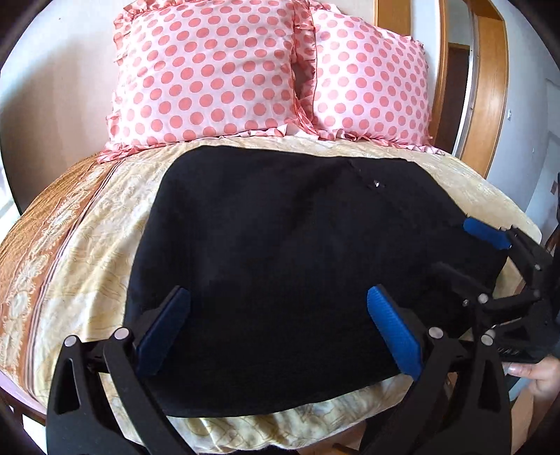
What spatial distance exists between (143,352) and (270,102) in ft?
1.594

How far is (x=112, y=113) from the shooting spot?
0.377 m

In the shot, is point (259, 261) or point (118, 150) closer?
point (259, 261)

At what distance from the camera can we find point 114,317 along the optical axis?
4.18 inches

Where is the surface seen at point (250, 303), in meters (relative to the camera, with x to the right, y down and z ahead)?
(-0.016, 0.042, 0.116)

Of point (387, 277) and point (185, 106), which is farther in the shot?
point (185, 106)

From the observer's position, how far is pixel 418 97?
0.439m

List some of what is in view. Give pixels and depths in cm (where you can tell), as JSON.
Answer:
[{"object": "bed", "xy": [70, 252]}, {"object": "pillows", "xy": [266, 74], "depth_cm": 39.0}]

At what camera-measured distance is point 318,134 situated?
437 mm

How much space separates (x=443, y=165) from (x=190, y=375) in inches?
25.49

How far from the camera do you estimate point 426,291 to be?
4.77 inches

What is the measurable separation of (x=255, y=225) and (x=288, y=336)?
83 mm

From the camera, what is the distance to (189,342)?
0.309ft

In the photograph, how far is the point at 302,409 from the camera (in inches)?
3.06

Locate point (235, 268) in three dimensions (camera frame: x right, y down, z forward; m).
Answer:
(-0.028, 0.025, 0.132)

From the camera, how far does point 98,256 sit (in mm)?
145

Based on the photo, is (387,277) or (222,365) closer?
(222,365)

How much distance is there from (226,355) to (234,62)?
50.5cm
